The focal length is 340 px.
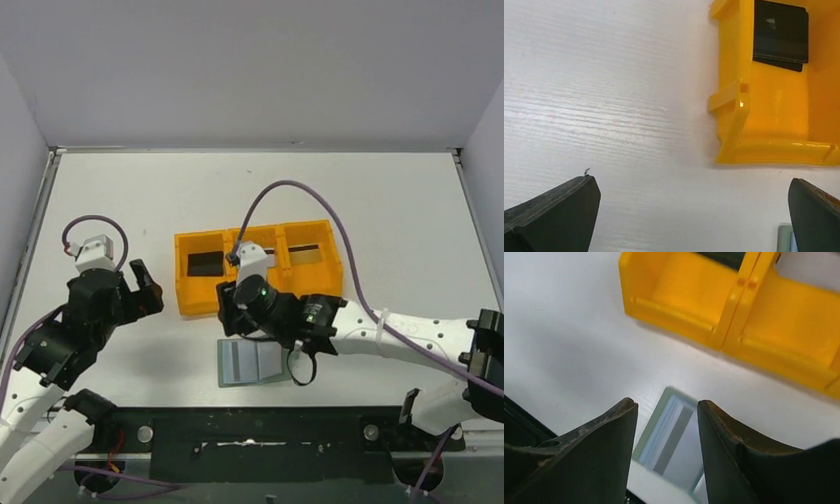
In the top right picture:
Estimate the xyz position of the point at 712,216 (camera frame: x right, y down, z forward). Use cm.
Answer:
(3.8, 8.4, 31.2)

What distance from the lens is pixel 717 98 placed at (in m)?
0.297

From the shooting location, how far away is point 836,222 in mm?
89

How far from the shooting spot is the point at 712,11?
13.01 inches

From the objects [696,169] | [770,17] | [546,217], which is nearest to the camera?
[546,217]

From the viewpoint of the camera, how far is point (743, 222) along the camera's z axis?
31.8 cm

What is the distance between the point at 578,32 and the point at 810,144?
0.223m

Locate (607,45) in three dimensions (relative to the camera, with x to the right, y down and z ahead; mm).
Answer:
(-55, -70, 312)

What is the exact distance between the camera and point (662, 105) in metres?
0.315

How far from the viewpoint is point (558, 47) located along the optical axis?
0.993 feet

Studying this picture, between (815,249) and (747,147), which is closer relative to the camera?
(815,249)

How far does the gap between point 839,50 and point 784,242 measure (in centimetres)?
19.0

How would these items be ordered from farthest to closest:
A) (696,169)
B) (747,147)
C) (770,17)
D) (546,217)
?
(770,17)
(696,169)
(747,147)
(546,217)

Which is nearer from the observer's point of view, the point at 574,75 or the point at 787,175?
the point at 574,75

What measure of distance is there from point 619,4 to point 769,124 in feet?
0.585

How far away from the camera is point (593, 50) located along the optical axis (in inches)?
12.15

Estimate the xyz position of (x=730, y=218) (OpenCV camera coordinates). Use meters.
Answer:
(0.056, 0.087, 0.316)

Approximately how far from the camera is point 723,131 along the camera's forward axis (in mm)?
291

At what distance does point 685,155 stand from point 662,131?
0.031m

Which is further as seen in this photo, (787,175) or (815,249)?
(787,175)

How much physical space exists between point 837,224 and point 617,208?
0.230 meters

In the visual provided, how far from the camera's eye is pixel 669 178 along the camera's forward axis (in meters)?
0.308

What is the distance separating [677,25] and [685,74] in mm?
47
